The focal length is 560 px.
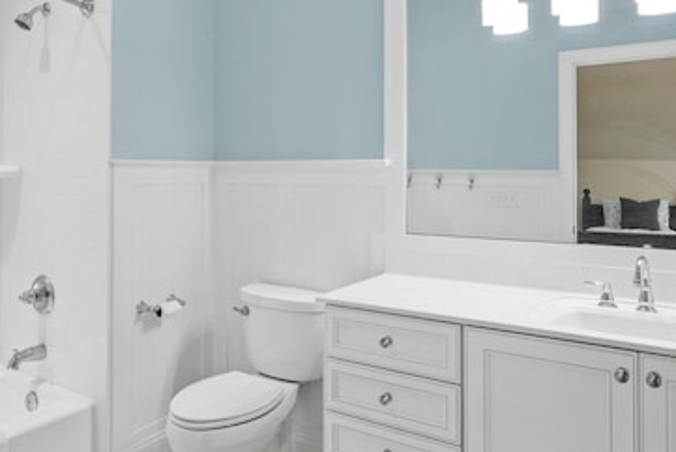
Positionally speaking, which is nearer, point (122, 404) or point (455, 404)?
point (455, 404)

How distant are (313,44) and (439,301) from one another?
128 centimetres

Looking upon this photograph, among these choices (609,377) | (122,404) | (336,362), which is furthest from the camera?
(122,404)

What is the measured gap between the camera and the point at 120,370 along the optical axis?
89.2 inches

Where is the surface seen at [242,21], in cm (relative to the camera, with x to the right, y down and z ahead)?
(-47, -99, 261)

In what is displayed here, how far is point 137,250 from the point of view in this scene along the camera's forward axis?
231 cm

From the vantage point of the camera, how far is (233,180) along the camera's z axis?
2.67 m

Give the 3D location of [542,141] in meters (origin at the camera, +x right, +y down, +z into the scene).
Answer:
(0.70, -0.30, 2.01)

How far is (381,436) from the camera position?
5.76 feet

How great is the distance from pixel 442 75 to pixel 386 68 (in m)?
0.23

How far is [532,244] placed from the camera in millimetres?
2048

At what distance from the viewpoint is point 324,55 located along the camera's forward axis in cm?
242

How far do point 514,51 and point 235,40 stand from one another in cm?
131

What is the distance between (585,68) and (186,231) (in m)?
1.75

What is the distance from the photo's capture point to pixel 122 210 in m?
2.23

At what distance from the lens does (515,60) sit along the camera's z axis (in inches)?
80.3

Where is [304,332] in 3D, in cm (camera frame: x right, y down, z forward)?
(-15, 43, 229)

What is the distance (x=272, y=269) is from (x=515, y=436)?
4.26ft

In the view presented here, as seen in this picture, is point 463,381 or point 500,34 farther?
point 500,34

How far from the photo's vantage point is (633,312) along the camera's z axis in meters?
1.78

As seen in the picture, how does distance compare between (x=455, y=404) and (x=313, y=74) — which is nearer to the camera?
(x=455, y=404)

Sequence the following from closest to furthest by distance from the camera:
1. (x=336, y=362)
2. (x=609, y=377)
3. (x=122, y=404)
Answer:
(x=609, y=377) → (x=336, y=362) → (x=122, y=404)

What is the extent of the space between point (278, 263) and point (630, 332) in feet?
4.55
